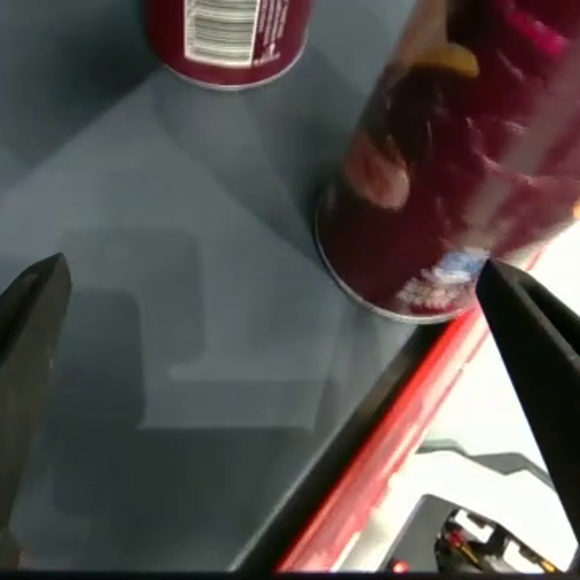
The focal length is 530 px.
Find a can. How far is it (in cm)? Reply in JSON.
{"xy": [229, 42], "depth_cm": 18.7}
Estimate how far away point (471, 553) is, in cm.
91.7
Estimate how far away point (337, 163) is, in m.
0.20
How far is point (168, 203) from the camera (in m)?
0.19
